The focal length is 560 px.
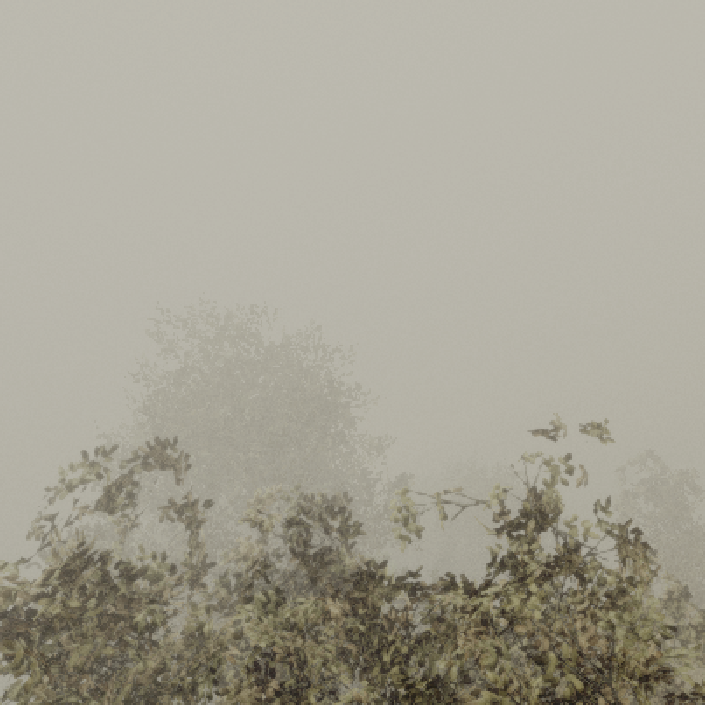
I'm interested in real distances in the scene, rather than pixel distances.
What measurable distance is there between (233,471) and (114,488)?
49.1 ft

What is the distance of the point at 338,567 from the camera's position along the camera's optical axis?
24.7ft

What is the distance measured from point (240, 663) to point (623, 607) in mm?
5717

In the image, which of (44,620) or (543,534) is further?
(543,534)

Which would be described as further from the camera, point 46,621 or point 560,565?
point 46,621

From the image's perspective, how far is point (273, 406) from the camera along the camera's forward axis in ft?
71.0

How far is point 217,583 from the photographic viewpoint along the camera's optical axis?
8863mm

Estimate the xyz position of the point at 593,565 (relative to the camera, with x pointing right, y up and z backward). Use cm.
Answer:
(264, -234, -591)

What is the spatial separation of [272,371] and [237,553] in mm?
11192

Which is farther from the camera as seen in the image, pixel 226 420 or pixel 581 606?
pixel 226 420

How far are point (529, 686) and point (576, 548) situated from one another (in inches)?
52.9

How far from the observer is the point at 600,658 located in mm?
5345

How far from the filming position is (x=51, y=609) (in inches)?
229

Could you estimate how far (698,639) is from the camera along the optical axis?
30.9 ft

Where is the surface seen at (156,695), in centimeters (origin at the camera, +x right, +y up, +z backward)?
(-218, -388, -651)

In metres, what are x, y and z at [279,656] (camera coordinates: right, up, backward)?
(-0.68, -2.93, -5.44)

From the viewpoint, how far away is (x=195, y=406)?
70.3 feet

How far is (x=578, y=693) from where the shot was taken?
482 centimetres

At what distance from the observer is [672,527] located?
24404 millimetres

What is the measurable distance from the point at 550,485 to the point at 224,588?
17.2 ft

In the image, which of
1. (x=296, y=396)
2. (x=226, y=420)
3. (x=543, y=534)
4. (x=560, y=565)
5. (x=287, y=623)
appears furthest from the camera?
(x=543, y=534)

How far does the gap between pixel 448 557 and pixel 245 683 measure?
33.2 metres

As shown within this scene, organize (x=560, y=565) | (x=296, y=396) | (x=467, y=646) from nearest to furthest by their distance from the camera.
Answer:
1. (x=467, y=646)
2. (x=560, y=565)
3. (x=296, y=396)
